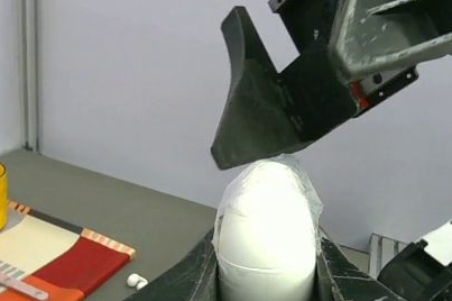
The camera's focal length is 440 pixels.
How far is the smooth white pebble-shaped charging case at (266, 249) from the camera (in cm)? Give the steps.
Actual size ≈ 2.4 cm
Opposite edges: (215, 249), (315, 249)
Size in pixels = 315 − 215 = 100 px
Distance from the camera = focal length × actual size / size in pixels = 440 × 2.4 / 100 = 10.6 cm
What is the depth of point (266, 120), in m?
0.25
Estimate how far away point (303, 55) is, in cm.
26.3
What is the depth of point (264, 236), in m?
0.10
